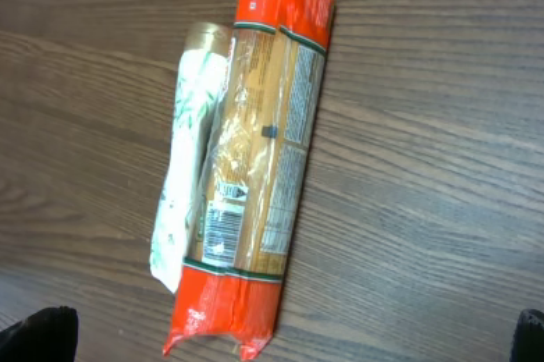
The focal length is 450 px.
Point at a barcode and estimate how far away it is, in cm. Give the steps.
Pixel: (221, 213)
Endpoints: (214, 264), (226, 204)
Apparent span = sqrt((226 - 214)^2 + (264 - 204)^2) = 61 px
Physical span ≈ 4.3 cm
Distance from the camera = focal length * physical span / apparent span = 450 * 4.3 / 61 = 31.7 cm
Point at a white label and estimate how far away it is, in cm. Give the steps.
Pixel: (292, 158)
Endpoints: (273, 252), (296, 146)
Apparent span = sqrt((296 - 273)^2 + (252 - 146)^2) = 108 px
Physical span ≈ 8.2 cm
Distance from the camera = focal length * physical span / apparent span = 450 * 8.2 / 108 = 34.2 cm
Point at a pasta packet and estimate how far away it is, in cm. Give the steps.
Pixel: (253, 171)
Endpoints: (208, 153), (303, 170)
Apparent span = sqrt((303 - 208)^2 + (170 - 153)^2) = 97 px
Physical span ≈ 7.3 cm
Distance from the camera = focal length * physical span / apparent span = 450 * 7.3 / 97 = 33.9 cm
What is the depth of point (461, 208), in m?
0.32
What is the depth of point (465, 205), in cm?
31.8
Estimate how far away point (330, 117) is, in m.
0.37
